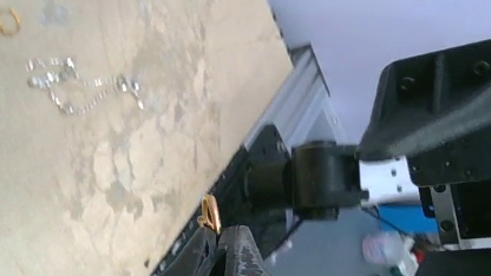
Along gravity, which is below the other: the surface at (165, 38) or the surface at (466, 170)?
The surface at (165, 38)
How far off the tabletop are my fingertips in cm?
27.7 centimetres
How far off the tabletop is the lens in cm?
36.8 centimetres
